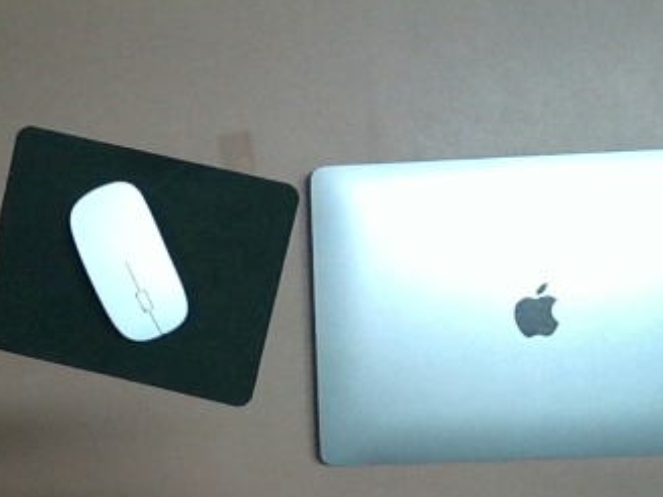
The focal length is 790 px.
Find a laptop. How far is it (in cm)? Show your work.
Pixel: (520, 308)
Edge pixels: (533, 157), (544, 456)
Apparent size = √((544 - 533)² + (456 - 157)²) = 299 px
Actual size ≈ 20.8 cm
Depth = focal length · actual size / apparent size = 790 · 20.8 / 299 = 55.0 cm
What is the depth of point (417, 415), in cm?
55.5
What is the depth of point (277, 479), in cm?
57.2
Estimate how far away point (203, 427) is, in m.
0.571
